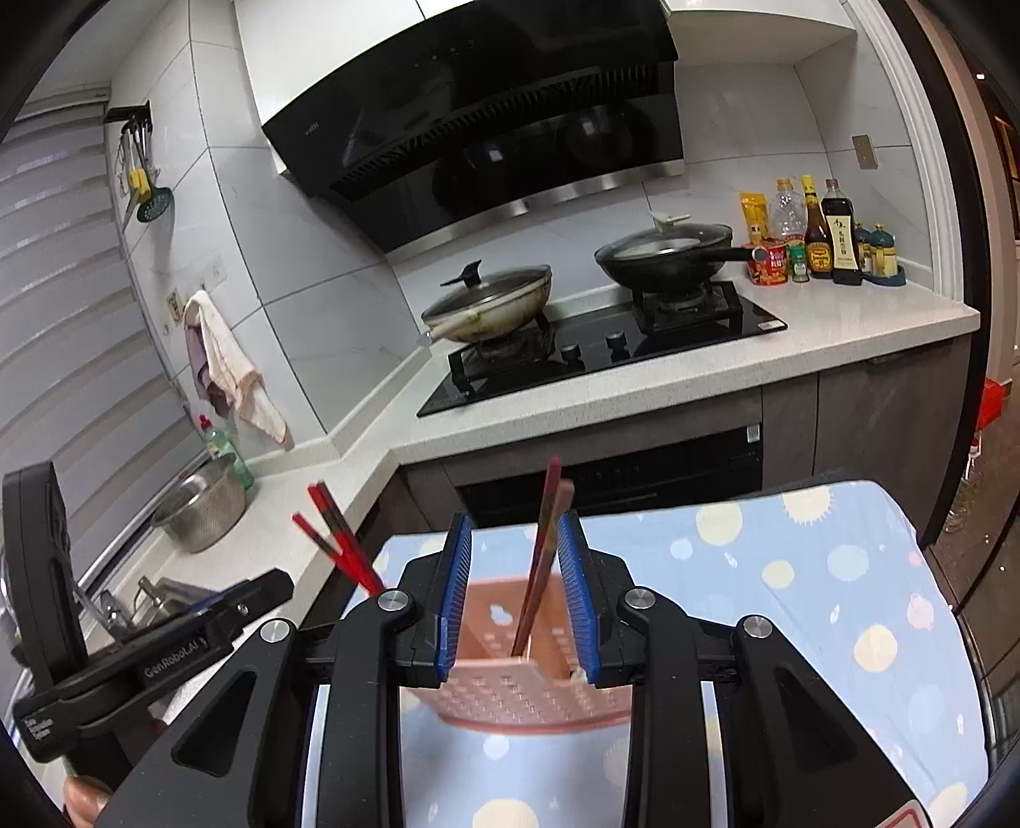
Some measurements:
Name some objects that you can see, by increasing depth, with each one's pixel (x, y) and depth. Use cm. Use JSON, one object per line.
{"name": "pink plastic basket", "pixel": [488, 689], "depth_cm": 21.6}
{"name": "metal colander", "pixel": [201, 510], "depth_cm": 59.5}
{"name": "black wok with lid", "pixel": [674, 256], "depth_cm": 64.5}
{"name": "white towel", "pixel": [230, 369], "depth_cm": 65.8}
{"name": "black wok with lid", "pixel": [494, 306], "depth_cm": 76.5}
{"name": "green dish soap bottle", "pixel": [217, 441], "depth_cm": 77.8}
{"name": "clear plastic bottle", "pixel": [787, 214], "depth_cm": 77.8}
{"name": "black gas stove", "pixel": [542, 351], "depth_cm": 85.9}

